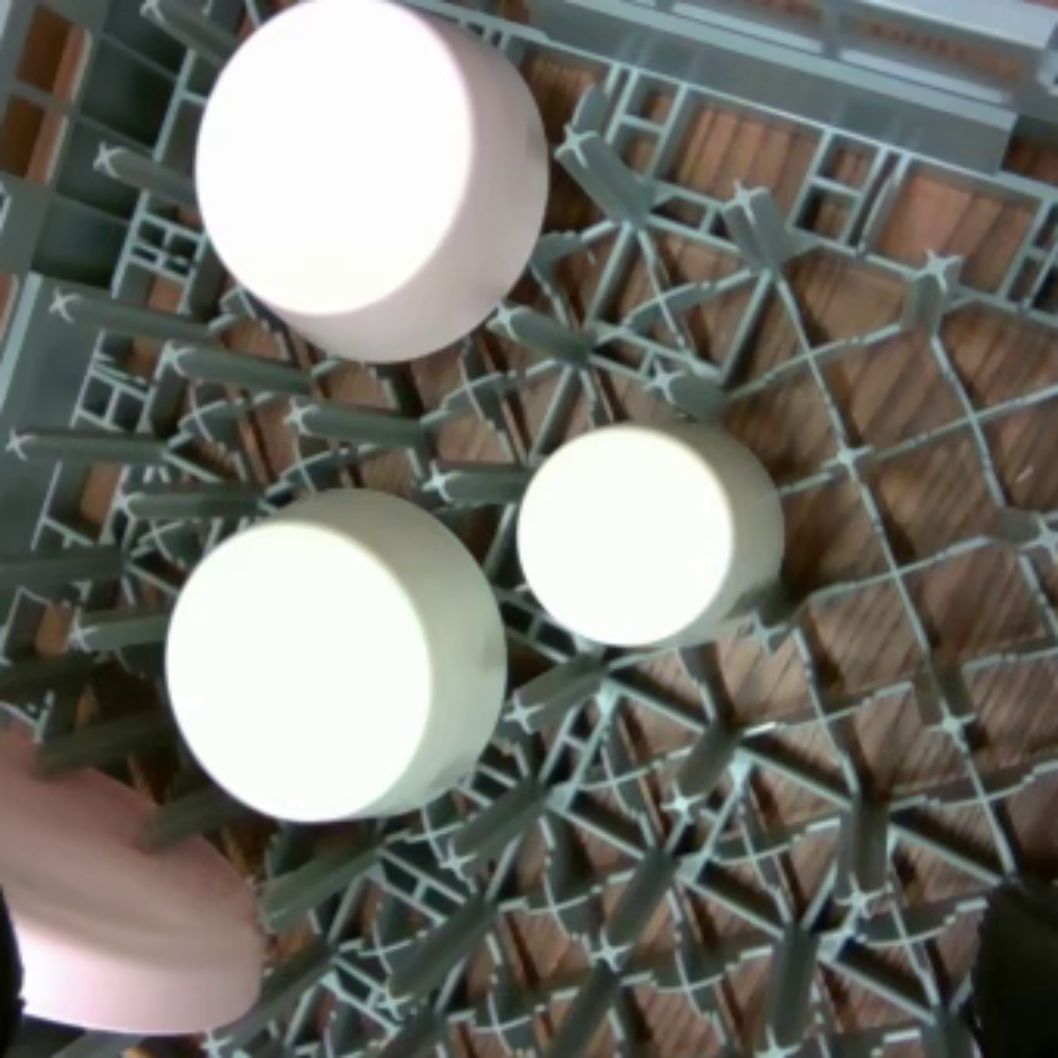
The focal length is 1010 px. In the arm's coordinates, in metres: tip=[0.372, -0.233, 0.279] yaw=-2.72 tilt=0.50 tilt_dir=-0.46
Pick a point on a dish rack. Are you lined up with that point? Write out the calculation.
Dish rack: pixel (1050, 262)
Spot straight below the gripper: (753, 621)
Offset right in the picture ~ 0.090 m
Offset up in the picture ~ 0.117 m
Picture right, in the arm's axes = (cos(yaw), sin(yaw)) = (cos(-2.72), sin(-2.72)) = (-0.912, -0.409)
Picture up, in the arm's axes = (-sin(yaw), cos(yaw)) = (0.409, -0.912)
Move = offset right * picture right + offset up * picture up = 0.090 * (-0.912, -0.409) + 0.117 * (0.409, -0.912) = (-0.034, -0.144) m
New position = tip + move = (0.372, -0.233) + (-0.034, -0.144) = (0.338, -0.377) m
Distance to move = sqrt((-0.034)**2 + (-0.144)**2) = 0.148 m
Lined up (within 0.02 m)? 0.148 >= 0.02, so no
